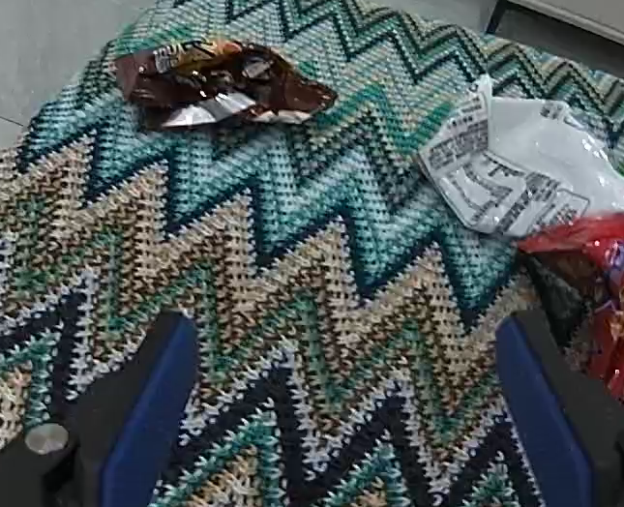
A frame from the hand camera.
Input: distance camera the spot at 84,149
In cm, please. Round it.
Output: About 25 cm.
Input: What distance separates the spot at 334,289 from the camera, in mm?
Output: About 228 mm.
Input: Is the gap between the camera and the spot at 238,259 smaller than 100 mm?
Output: No.
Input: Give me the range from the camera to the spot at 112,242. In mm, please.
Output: About 224 mm.
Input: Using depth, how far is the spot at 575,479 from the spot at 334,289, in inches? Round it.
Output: About 6 in.
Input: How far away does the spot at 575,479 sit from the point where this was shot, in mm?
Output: About 73 mm.
